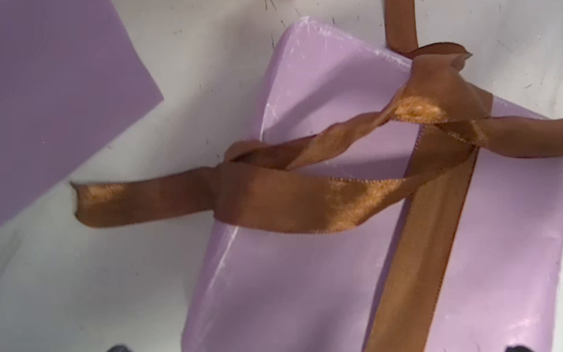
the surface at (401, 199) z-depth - 0.147 meters
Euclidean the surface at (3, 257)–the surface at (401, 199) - 0.189 meters
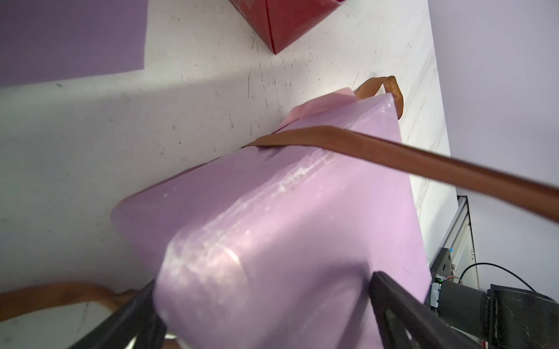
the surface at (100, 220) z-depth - 0.098 meters
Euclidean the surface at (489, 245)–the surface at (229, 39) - 0.755 meters
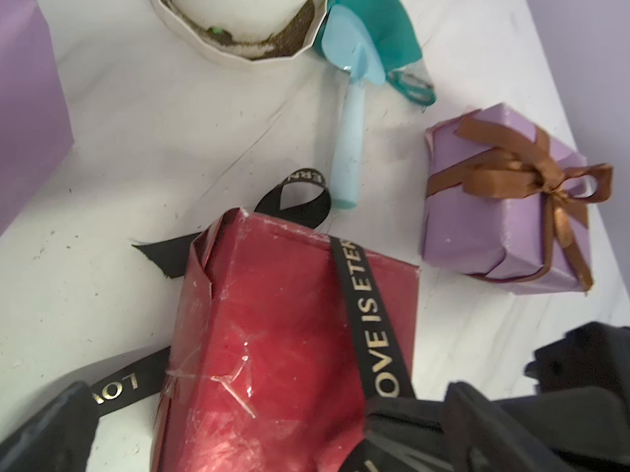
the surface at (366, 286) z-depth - 0.202 meters
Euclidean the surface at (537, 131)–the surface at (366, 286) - 0.258 meters
